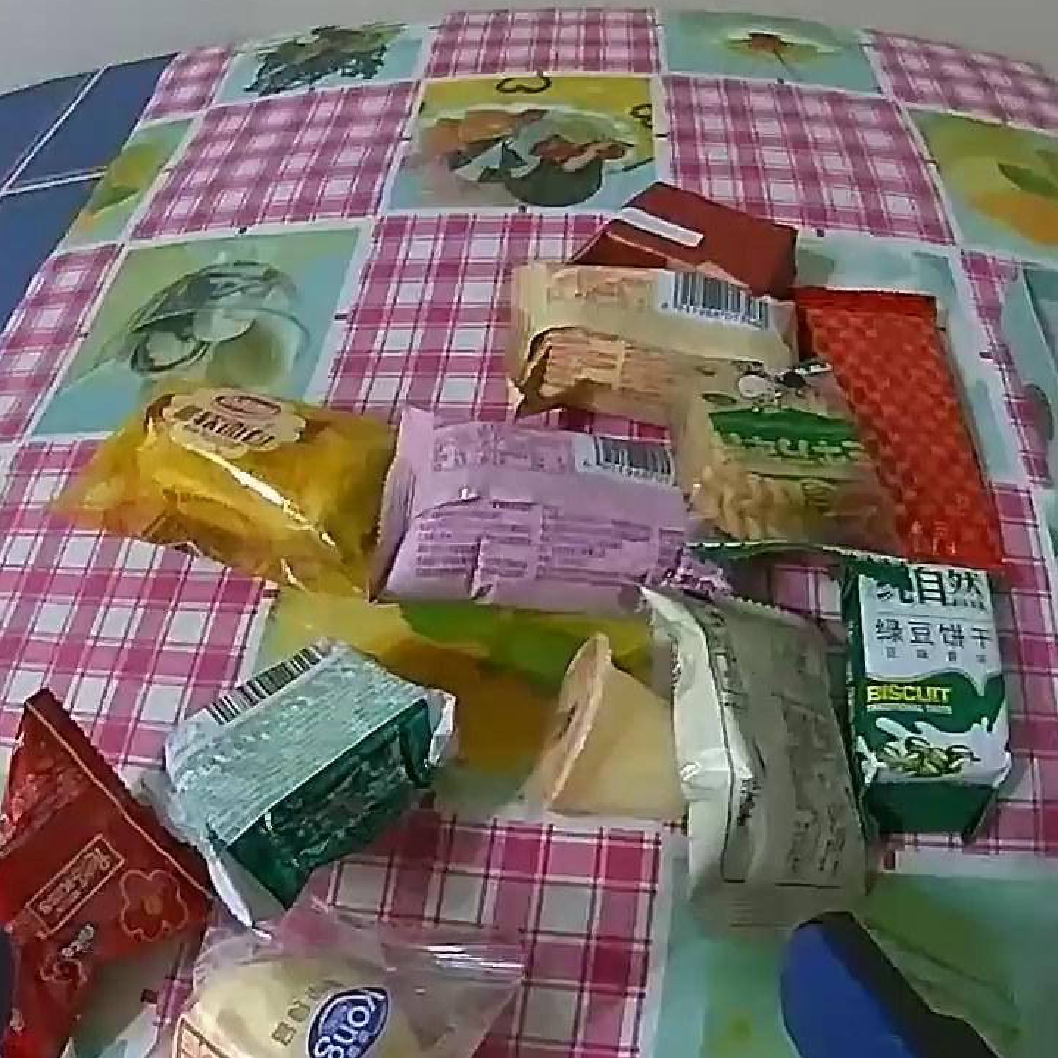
[request] Considering the location of the yellow packet near 255,481, what displacement along the camera's left/right, up/down and forward/back would the pink packet near 501,515 need to reach it? Answer in metres.
[reply] 0.065 metres left / 0.013 metres up / 0.022 metres forward.
[request] Toward the green packet near 926,667: must the pink packet near 501,515 shift left or right in the frame?
[reply] Right.
[request] hey, in this photo is the red packet near 680,228 on the left or right side of the green packet near 926,667?
[reply] Left.
[request] Hey, in this wrist-cam shot, is the red packet near 680,228 down or up from the green packet near 926,667?
[reply] Up.
[request] Considering the gripper fingers open to 0.03 metres, is the yellow packet near 255,481 narrow enough to fit between them? Write 1 for yes and 0 for no.
[reply] 0
